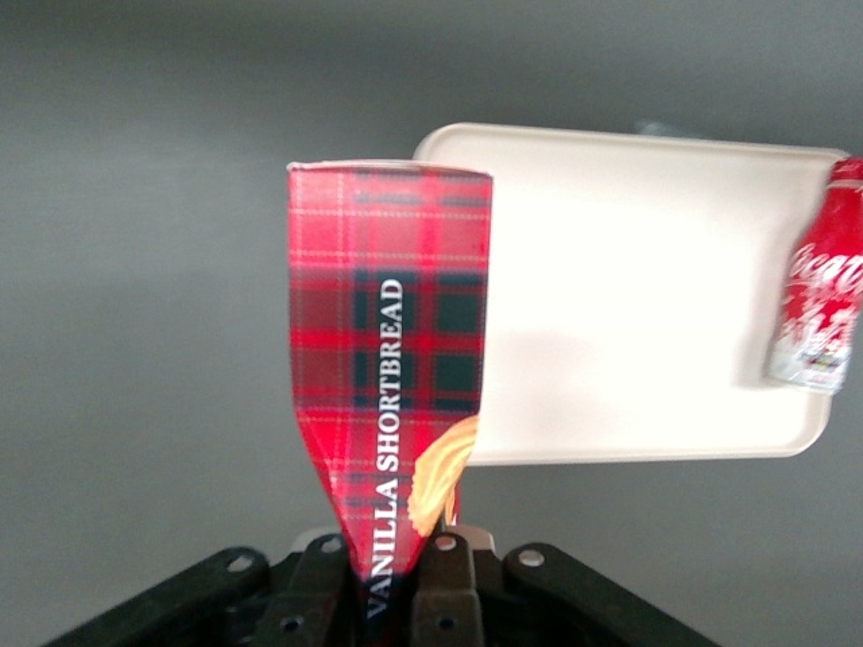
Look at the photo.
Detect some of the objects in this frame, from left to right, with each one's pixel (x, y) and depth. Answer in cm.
- white tray: [635, 282], 43.5 cm
- red coca-cola bottle: [820, 310], 42.6 cm

